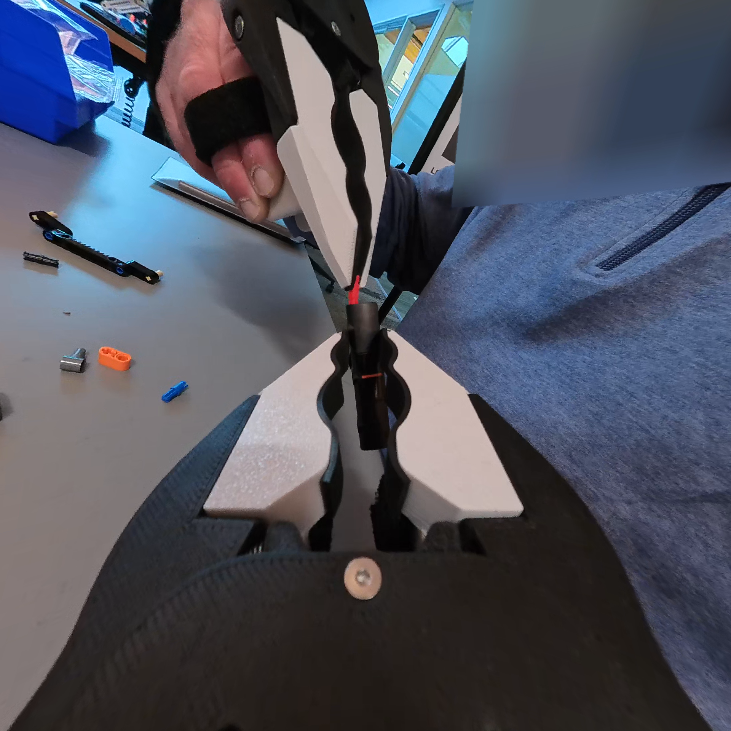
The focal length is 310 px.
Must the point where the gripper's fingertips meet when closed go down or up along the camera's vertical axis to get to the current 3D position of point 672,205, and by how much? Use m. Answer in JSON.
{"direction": "up", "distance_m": 0.070}

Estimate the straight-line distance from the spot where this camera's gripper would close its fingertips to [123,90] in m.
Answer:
2.47

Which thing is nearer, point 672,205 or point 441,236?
point 672,205

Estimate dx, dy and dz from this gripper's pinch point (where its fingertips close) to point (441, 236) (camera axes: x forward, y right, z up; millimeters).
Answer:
(206, 89, 135)

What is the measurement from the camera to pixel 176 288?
0.847 feet

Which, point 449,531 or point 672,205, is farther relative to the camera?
point 672,205

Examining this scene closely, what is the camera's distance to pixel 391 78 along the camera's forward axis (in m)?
4.26

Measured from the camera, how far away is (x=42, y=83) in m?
0.29

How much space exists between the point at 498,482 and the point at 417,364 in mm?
49

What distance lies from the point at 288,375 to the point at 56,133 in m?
0.45

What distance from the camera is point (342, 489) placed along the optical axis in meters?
0.20

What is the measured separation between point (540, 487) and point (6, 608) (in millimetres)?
163

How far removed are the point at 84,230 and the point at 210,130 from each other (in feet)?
0.65

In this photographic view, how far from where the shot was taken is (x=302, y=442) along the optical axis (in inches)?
3.08

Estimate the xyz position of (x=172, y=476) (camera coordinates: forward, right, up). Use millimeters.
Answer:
(70, -44, -25)

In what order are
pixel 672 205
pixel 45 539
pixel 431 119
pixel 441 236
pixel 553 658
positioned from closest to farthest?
pixel 553 658 → pixel 45 539 → pixel 672 205 → pixel 441 236 → pixel 431 119

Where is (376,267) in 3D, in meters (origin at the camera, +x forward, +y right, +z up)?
(0.392, 0.014, 0.126)

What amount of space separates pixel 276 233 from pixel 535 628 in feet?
1.72

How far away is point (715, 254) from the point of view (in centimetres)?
14.1

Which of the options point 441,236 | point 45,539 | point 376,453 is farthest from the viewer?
point 441,236

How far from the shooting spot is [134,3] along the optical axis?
135.5 cm

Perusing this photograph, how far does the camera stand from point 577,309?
181 millimetres

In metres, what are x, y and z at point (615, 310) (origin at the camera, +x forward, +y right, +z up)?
(0.166, 0.136, 0.030)

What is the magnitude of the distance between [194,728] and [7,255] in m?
0.28

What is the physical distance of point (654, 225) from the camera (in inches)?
6.50

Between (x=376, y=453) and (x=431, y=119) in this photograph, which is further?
(x=431, y=119)

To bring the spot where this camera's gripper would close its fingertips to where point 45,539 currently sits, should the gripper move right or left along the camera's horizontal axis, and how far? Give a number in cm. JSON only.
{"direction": "left", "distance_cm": 11.8}
